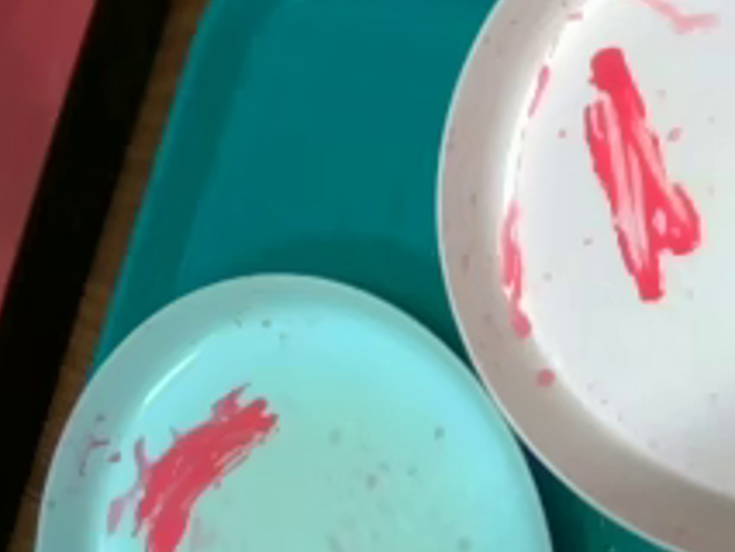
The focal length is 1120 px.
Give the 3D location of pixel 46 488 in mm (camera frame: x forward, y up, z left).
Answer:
(389, -74, 112)

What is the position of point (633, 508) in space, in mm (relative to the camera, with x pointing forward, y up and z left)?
(295, -59, -67)

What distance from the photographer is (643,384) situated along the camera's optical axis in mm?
308

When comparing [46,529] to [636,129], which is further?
[46,529]

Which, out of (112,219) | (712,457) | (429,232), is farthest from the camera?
(112,219)

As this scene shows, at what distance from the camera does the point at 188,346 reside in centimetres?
38.1

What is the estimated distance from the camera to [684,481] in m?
0.299

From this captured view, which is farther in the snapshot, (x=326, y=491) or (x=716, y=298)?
(x=326, y=491)

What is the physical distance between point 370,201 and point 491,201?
5.2 centimetres

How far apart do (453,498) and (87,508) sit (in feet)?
0.454

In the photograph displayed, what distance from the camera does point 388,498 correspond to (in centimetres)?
34.5

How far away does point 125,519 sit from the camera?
15.45 inches

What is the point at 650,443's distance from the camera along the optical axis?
12.02 inches

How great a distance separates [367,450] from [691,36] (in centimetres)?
15.4

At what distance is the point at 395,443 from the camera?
1.133ft

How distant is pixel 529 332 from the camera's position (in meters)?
0.320

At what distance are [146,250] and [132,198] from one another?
0.026 metres

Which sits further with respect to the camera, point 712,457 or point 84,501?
point 84,501

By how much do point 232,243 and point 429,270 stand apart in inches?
2.99

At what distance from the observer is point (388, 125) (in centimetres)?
36.3

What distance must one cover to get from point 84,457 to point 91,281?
0.213ft

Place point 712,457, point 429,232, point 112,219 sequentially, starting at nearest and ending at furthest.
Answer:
point 712,457 < point 429,232 < point 112,219

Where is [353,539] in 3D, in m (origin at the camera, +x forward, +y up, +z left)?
(0.349, -0.080, 0.005)
